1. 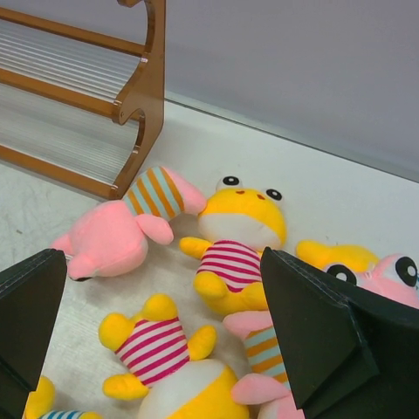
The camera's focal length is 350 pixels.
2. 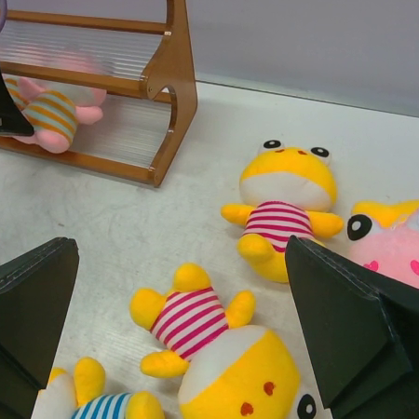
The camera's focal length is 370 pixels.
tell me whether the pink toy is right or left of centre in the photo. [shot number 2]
Right
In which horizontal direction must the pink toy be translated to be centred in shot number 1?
Right
